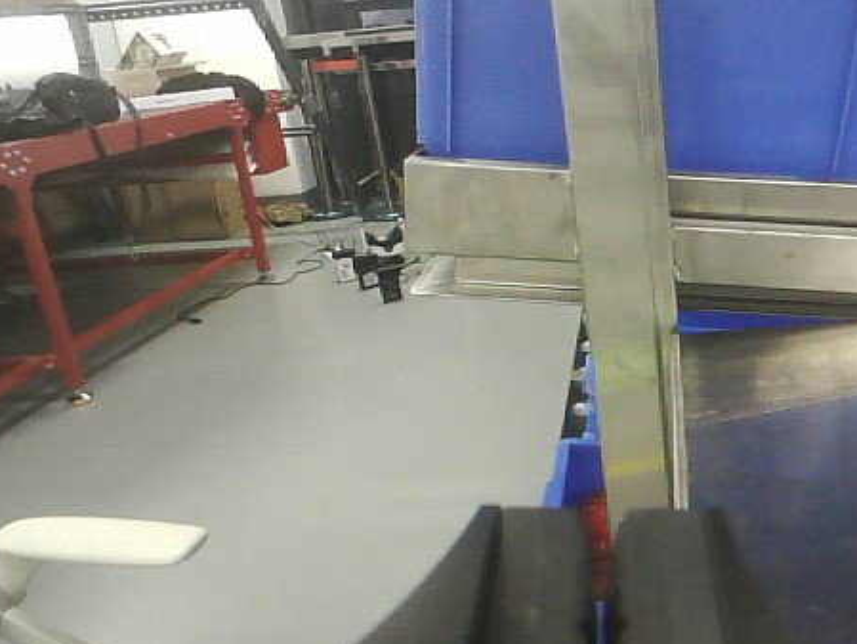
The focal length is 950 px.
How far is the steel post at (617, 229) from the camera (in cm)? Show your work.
True size ~ 6.0 cm
Opposite edges: (579, 234), (670, 224)
Size in the image = sqrt((670 - 579)**2 + (234 - 224)**2) = 92 px
Depth = focal length * true size / size in the image = 950 * 6.0 / 92 = 62.0 cm
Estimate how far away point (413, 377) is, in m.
2.558
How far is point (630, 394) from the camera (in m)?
0.660
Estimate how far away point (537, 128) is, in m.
0.689
